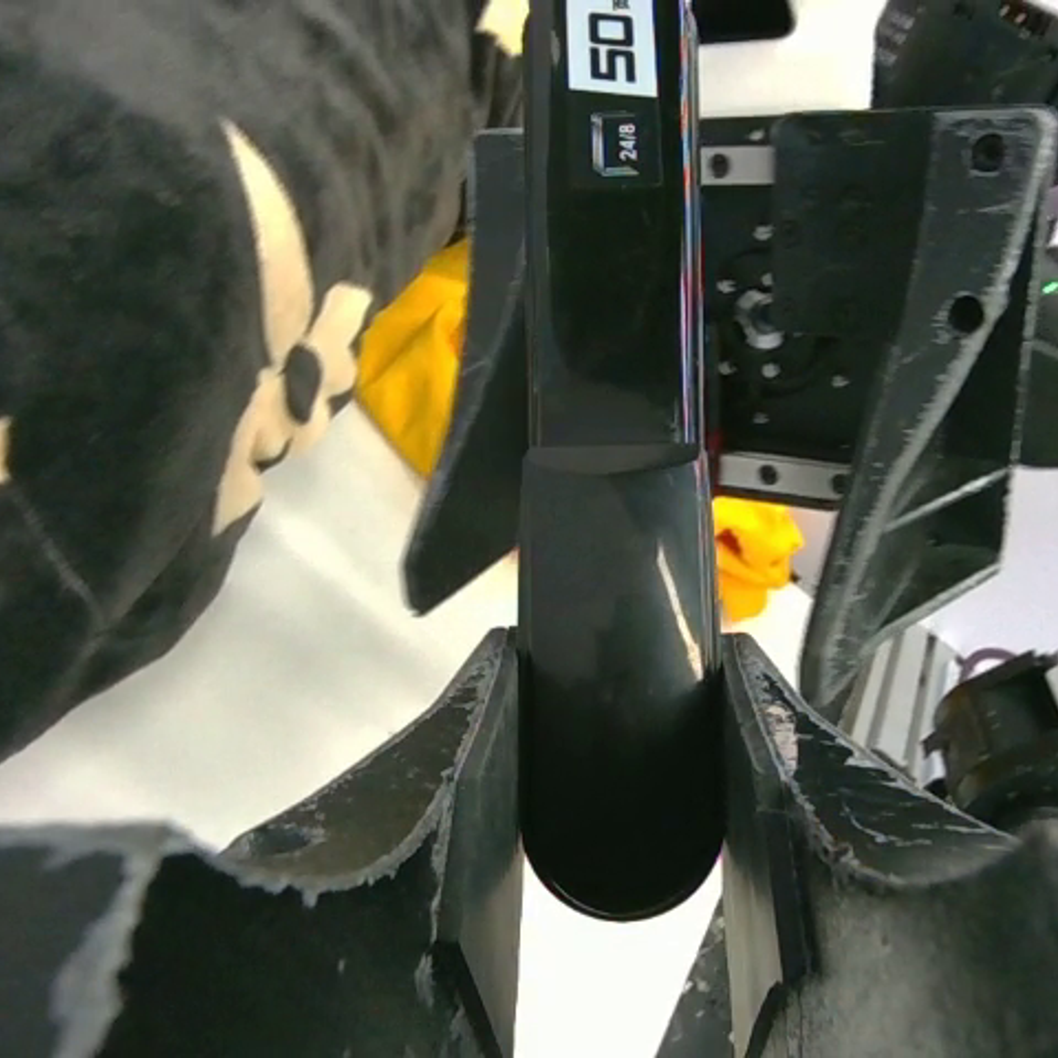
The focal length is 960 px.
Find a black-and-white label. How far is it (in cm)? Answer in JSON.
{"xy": [602, 65], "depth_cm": 14.0}
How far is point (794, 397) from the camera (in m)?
0.253
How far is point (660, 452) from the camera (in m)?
0.133
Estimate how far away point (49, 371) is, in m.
0.255
